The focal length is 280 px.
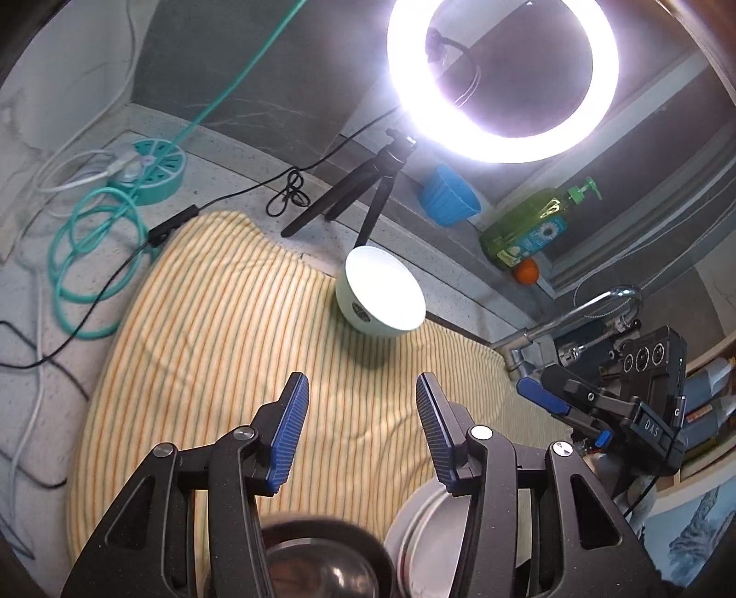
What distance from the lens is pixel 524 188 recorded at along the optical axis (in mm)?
499

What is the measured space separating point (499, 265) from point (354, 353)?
1.317 feet

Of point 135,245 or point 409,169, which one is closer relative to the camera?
point 135,245

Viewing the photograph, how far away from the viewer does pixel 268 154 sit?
1.190ft

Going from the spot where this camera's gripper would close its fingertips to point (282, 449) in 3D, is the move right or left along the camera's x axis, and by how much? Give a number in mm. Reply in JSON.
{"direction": "left", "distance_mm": 24}

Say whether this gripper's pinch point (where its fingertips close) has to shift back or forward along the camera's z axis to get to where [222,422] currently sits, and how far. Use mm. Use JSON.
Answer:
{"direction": "forward", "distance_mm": 71}

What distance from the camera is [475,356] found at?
450 millimetres

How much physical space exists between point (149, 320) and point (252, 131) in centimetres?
29.9

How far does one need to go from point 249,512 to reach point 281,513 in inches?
7.89

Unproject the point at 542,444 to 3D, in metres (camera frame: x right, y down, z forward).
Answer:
(0.388, 0.301, 0.467)

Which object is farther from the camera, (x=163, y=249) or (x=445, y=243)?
(x=445, y=243)

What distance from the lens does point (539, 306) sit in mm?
645

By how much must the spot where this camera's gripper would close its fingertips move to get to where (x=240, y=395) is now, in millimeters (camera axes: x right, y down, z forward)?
(-106, 43, 90)

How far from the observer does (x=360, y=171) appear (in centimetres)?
29.8

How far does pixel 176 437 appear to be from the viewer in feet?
0.566

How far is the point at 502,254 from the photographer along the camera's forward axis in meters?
0.516

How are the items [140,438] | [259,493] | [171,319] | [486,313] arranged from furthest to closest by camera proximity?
[486,313], [171,319], [140,438], [259,493]

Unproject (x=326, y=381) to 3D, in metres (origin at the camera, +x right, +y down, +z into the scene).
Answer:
(-0.037, 0.077, 0.276)

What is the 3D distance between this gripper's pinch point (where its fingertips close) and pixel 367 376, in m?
0.183

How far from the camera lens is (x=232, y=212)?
298mm

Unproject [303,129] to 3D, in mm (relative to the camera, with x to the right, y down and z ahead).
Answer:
(-83, -246, 334)

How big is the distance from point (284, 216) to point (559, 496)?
0.423m

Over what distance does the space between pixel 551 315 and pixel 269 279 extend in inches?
30.05

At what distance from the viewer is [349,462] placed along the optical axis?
247 millimetres

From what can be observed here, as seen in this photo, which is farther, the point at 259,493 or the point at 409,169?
the point at 409,169

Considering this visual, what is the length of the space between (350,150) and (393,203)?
0.120 m

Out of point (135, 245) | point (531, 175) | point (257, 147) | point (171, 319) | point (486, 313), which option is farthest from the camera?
point (486, 313)
